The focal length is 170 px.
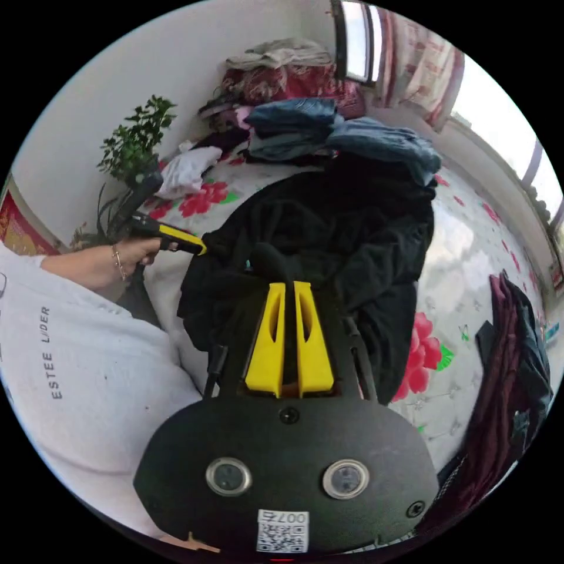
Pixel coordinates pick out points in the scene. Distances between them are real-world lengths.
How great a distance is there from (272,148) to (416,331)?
31.41 inches

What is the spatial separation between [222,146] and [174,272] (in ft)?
2.621

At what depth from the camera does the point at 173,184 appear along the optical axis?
516mm

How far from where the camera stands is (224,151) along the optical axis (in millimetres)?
706

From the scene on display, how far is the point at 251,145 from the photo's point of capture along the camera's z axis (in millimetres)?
550

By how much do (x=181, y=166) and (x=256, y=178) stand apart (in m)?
0.336

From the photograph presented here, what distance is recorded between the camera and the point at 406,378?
26.4 cm

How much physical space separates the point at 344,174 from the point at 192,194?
1.990ft

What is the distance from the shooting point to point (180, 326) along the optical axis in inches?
13.77

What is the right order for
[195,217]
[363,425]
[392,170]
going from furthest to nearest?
[195,217]
[392,170]
[363,425]

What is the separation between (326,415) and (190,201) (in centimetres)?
74.8

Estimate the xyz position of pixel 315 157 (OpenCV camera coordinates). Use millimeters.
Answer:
(143, -537, 551)

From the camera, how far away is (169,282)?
409 mm

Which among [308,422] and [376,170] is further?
[376,170]

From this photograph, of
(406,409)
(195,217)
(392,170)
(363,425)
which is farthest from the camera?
(195,217)

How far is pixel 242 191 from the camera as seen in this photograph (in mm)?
540

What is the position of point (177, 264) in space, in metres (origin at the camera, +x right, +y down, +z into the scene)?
(-0.304, -0.070, 0.432)

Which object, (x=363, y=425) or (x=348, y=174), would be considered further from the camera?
(x=348, y=174)

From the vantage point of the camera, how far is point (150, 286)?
1.351 ft

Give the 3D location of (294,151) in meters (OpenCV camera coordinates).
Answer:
(0.058, -0.555, 0.544)

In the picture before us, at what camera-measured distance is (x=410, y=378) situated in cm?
26.2

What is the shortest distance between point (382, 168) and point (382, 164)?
0.052ft

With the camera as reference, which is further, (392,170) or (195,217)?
(195,217)
